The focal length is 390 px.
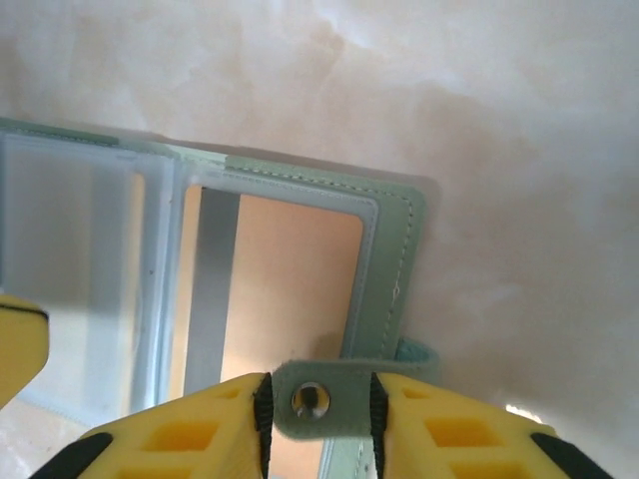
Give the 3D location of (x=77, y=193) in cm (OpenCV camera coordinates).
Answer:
(-8.7, -1.8, 14.0)

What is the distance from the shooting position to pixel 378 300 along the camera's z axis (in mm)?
111

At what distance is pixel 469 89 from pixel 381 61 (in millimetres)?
24

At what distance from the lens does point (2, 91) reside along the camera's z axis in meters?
0.145

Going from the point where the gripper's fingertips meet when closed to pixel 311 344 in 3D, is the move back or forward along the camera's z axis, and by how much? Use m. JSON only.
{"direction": "forward", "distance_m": 0.023}

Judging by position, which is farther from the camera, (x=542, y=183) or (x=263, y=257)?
(x=263, y=257)

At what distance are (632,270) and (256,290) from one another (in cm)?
9.7

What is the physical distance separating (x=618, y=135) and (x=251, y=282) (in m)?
0.101

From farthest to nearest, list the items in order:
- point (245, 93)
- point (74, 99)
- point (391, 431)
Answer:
point (74, 99) → point (245, 93) → point (391, 431)

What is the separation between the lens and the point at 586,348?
96 mm

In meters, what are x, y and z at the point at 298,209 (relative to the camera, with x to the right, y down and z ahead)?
(-0.006, -0.010, 0.114)

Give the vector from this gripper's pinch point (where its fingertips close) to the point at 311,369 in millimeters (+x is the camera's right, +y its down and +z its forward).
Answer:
(-3, -2, 10)

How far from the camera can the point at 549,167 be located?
9.4 cm

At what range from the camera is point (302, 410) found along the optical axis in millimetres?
103

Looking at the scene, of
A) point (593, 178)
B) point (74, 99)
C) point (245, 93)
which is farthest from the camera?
point (74, 99)

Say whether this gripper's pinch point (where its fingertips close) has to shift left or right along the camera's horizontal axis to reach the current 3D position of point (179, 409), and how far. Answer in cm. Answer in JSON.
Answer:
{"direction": "left", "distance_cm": 2.7}

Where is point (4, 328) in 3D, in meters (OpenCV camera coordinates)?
(-0.079, 0.021, 0.097)

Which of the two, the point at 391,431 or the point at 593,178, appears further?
the point at 593,178

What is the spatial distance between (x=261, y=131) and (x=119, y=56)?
57 millimetres

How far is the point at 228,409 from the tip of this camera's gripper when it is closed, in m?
0.028

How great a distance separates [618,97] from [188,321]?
0.432ft

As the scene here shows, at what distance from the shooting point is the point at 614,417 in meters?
0.097

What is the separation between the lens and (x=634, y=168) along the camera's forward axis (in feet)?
0.290

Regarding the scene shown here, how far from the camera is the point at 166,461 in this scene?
57 mm

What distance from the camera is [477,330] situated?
104mm

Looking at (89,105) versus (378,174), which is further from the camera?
(89,105)

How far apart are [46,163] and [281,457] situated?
0.440 feet
